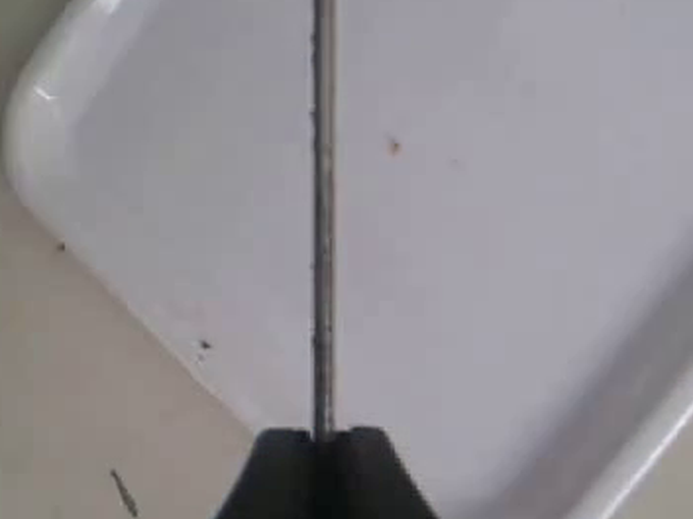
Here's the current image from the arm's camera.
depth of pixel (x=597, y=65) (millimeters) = 229
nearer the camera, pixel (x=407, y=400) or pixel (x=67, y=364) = pixel (x=407, y=400)
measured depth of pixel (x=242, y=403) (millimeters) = 248
